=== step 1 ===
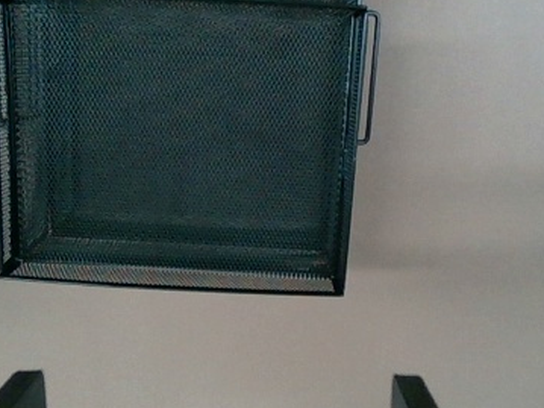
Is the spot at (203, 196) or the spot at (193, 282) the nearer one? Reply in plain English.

It's the spot at (193, 282).

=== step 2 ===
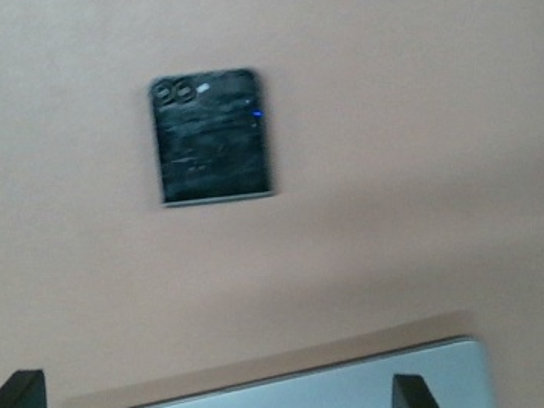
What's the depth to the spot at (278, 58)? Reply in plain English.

37.7 centimeters from the camera.

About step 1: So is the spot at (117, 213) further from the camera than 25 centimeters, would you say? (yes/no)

yes

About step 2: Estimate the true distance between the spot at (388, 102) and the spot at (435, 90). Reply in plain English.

roughly 3.2 centimeters

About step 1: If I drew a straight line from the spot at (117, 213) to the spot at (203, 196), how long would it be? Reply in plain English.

It comes to 8.2 centimeters.

